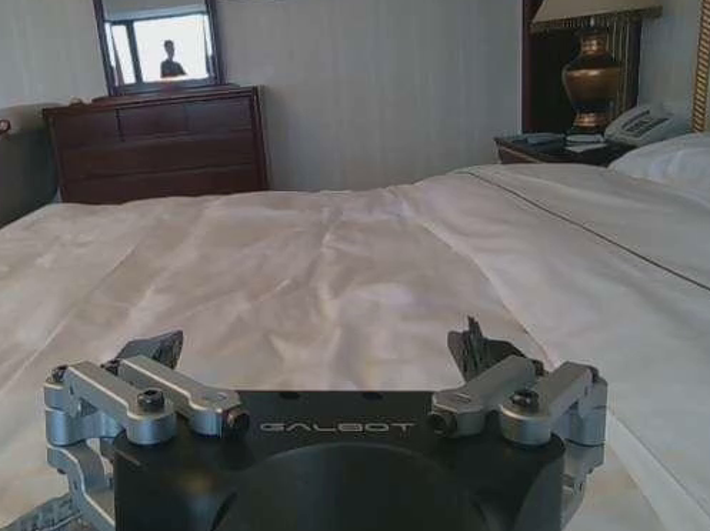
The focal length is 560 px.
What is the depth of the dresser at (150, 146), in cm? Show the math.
Actual size ≈ 113.0 cm
Edge pixels: (56, 156), (262, 136)
Apparent size = √((262 - 56)² + (156 - 136)²) = 207 px
Distance = focal length × actual size / apparent size = 560 × 113.0 / 207 = 305.7 cm
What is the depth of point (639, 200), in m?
0.91
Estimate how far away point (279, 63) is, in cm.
337.2
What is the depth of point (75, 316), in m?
0.80
